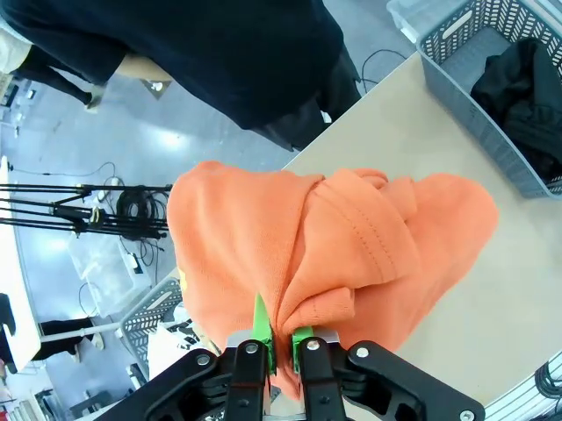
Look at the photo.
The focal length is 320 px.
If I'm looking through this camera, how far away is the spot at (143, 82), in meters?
about 2.11 m
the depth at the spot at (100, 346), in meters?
about 2.17 m
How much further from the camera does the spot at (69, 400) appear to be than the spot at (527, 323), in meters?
about 2.14 m
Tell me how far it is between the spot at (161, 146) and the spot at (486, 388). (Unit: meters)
about 2.06 m
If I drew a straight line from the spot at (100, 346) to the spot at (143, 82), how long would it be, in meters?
about 2.15 m
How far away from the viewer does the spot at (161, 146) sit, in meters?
about 1.96 m
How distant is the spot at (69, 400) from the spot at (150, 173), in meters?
about 2.86 m
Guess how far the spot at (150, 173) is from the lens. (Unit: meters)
about 1.98 m
